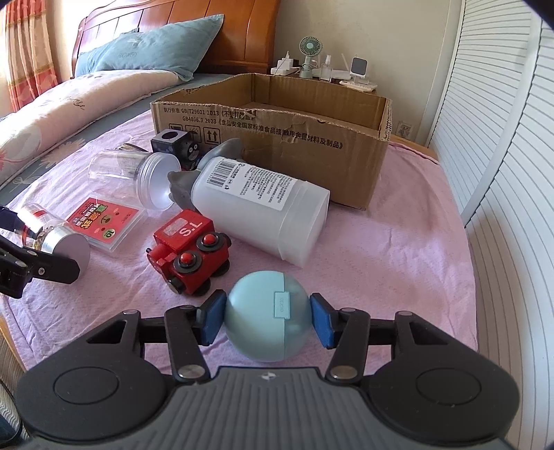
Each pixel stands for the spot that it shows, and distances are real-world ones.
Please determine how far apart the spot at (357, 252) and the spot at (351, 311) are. 4.5 in
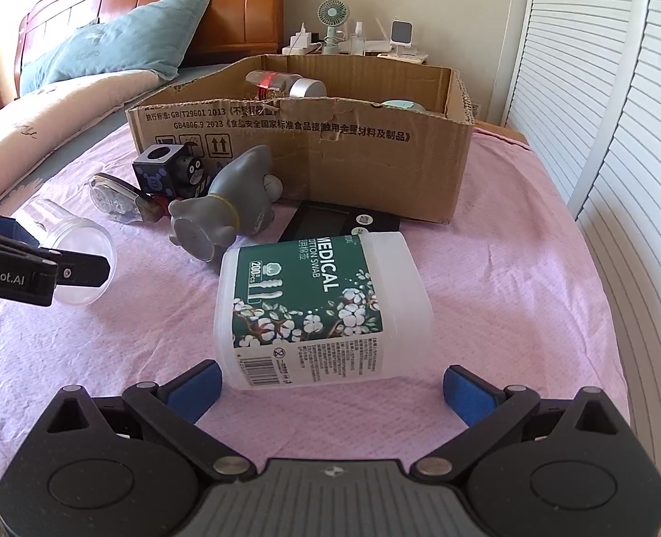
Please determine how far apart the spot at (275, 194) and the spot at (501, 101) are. 49.8 in
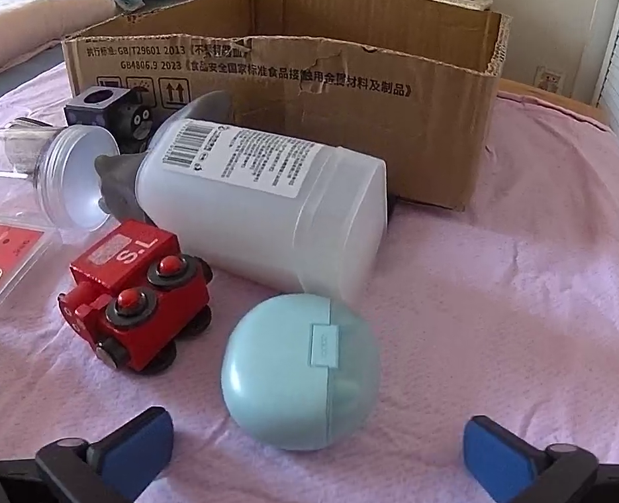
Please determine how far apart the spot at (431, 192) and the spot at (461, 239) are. 1.1 in
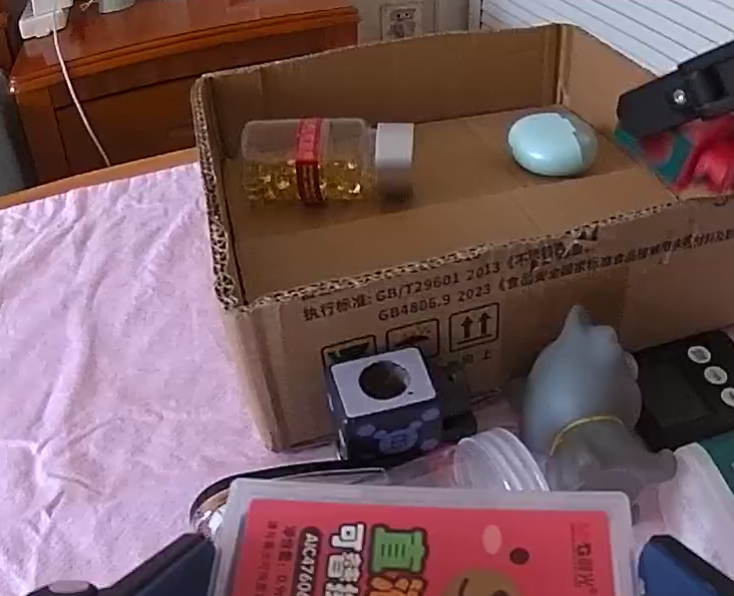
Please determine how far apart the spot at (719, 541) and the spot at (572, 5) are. 39.0 in
